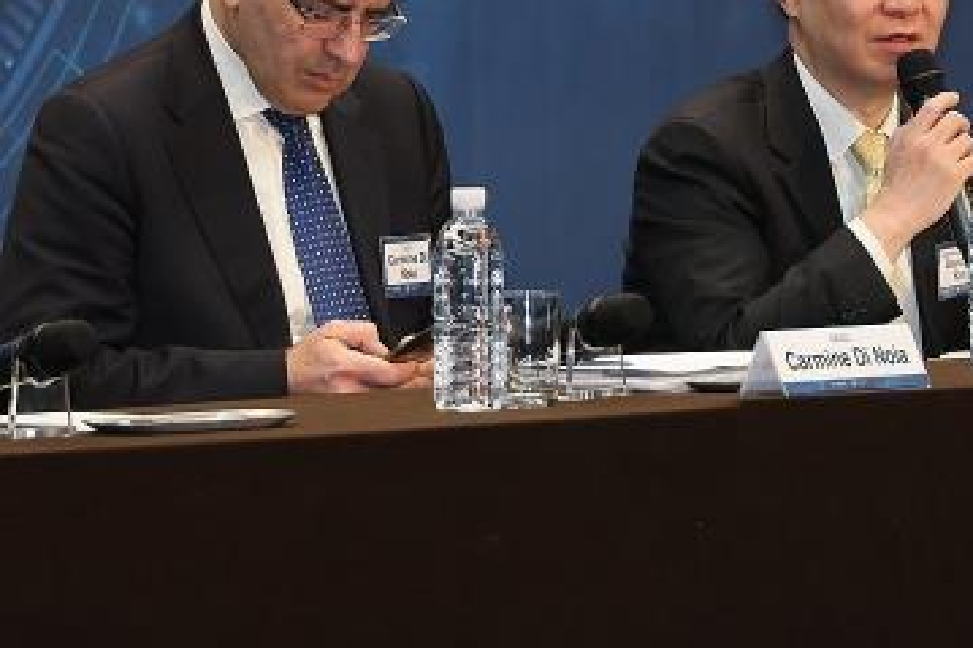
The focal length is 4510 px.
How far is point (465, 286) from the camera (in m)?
4.659
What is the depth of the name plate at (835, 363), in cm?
445.2
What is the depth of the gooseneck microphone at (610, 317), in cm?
457.9
